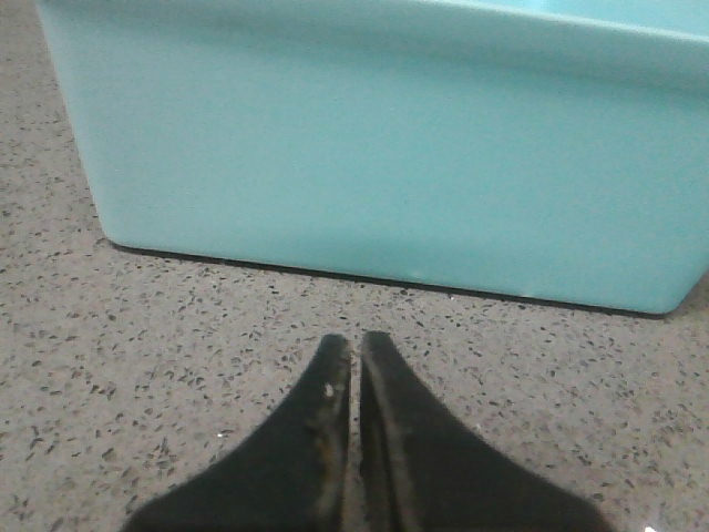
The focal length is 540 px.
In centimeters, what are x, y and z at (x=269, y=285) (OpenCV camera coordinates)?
(-3.2, 1.6, 20.5)

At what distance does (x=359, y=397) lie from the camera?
103mm

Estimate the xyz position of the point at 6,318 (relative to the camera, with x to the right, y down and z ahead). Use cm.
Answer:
(-11.3, 2.4, 17.8)

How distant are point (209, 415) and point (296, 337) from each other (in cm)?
3.9

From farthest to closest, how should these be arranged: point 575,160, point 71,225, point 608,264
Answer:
point 71,225
point 608,264
point 575,160

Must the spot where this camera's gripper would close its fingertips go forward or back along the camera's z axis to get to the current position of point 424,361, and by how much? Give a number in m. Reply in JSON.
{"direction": "forward", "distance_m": 0.068}

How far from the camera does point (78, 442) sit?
148 mm

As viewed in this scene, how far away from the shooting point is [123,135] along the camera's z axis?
0.570 ft

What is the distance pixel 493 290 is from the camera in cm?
20.8

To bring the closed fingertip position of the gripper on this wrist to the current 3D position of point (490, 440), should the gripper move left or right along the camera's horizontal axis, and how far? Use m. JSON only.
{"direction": "right", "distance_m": 0.041}

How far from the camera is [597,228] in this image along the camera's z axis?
185 millimetres

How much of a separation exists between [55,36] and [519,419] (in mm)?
177

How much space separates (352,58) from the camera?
0.154 m

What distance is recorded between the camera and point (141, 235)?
0.201 metres

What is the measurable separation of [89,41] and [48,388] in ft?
0.328

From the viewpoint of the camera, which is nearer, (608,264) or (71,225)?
(608,264)

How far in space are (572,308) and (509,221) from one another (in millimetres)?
55

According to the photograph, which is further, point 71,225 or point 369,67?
point 71,225

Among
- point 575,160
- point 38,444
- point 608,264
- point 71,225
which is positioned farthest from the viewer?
point 71,225

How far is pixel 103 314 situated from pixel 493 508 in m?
0.163

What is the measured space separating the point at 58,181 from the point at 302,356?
14.5 centimetres

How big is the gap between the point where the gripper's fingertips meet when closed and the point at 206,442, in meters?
0.059

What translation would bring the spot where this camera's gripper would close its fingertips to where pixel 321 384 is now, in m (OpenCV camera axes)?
(-0.005, -0.010, -0.028)

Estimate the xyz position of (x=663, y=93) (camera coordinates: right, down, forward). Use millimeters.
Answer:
(86, -42, 155)

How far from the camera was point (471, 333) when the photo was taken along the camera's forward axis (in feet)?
0.648

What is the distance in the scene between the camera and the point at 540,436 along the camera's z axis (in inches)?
6.57
